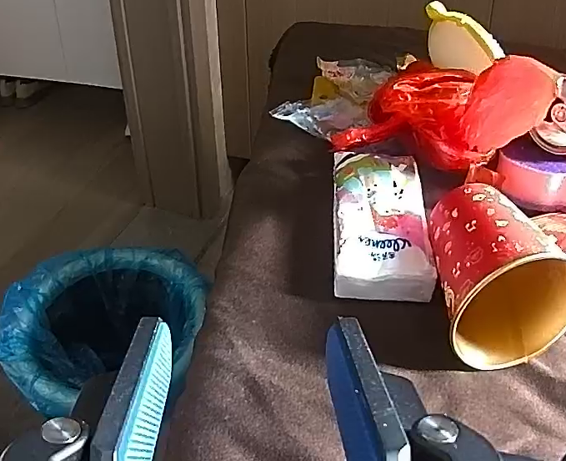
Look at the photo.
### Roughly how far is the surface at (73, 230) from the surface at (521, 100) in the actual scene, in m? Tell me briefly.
My estimate is 1.013 m.

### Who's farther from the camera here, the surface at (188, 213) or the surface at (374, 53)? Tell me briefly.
I'd go with the surface at (188, 213).

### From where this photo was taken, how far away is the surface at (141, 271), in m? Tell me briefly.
0.611 m.

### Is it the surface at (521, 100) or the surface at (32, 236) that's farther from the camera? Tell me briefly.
That would be the surface at (32, 236).

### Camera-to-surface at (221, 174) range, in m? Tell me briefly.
Estimated at 1.076 m.

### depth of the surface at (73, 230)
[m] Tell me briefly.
Its depth is about 1.068 m.

